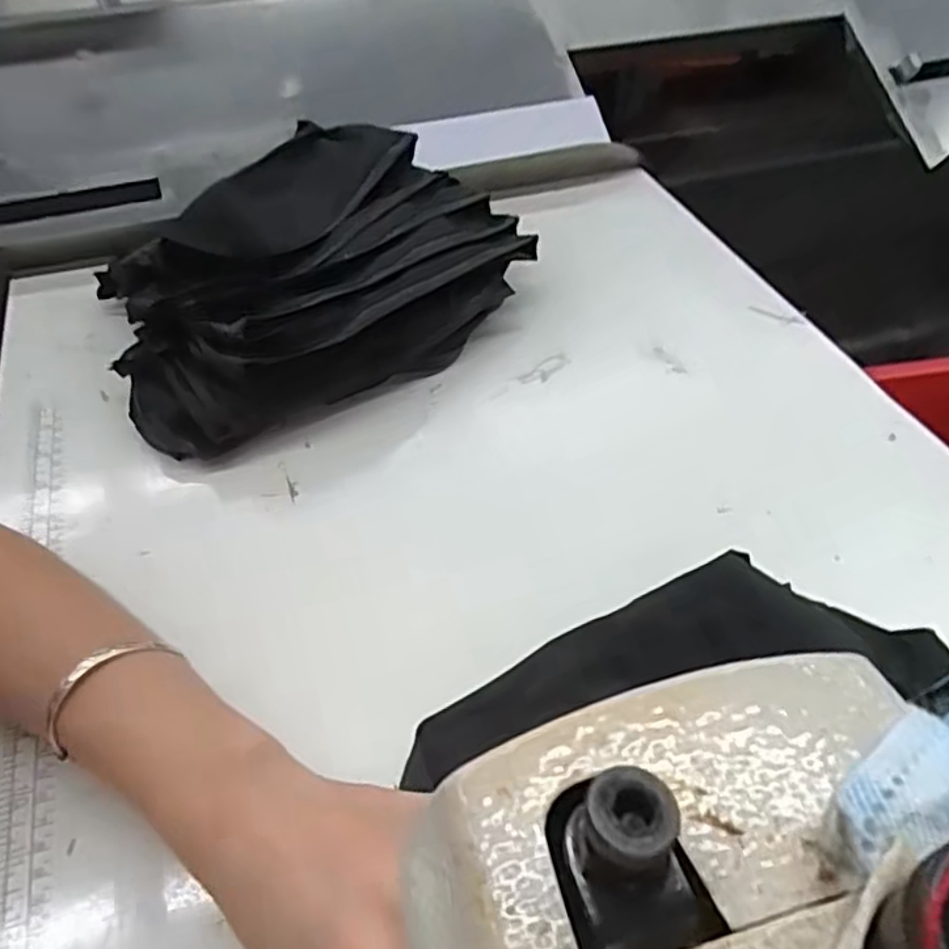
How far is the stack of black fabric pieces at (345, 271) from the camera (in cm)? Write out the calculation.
Endpoints: (142, 438), (485, 198)
Physical size ≈ 28.2 cm
Size in the image = √((485 - 142)² + (438 - 198)²) = 419 px
Focal length ≈ 750 px
Depth = focal length × physical size / size in the image = 750 × 28.2 / 419 = 50.5 cm
